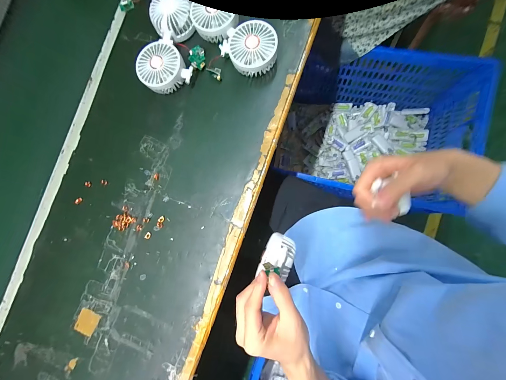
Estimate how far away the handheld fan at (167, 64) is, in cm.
45.1
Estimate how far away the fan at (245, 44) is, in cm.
42.5
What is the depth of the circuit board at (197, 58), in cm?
45.6
